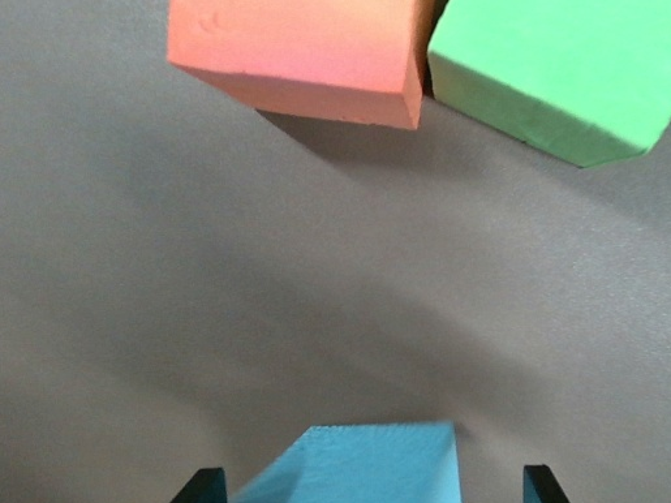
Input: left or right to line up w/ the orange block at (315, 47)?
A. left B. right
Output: A. left
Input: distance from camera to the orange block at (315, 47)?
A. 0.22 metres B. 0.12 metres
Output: B. 0.12 metres
